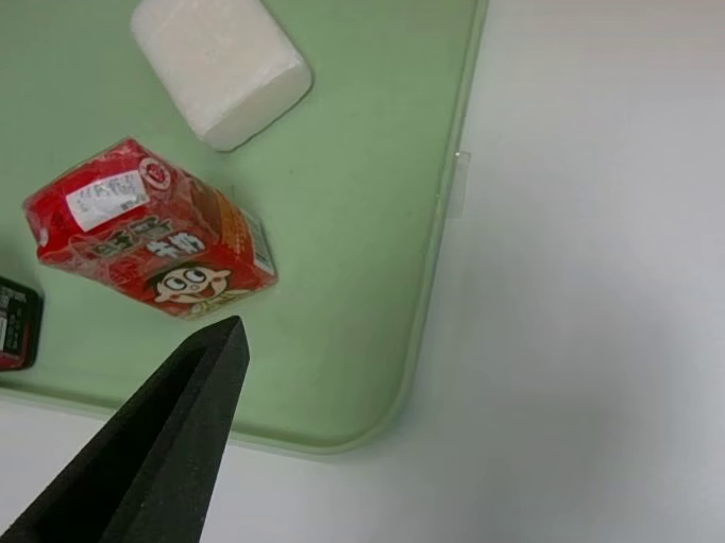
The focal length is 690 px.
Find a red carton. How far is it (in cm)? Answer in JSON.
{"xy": [137, 228], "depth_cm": 23.6}
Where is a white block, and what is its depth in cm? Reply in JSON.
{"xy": [226, 62], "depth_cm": 30.9}
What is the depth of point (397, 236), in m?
0.301
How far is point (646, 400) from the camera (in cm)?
26.3
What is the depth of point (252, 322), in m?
0.309
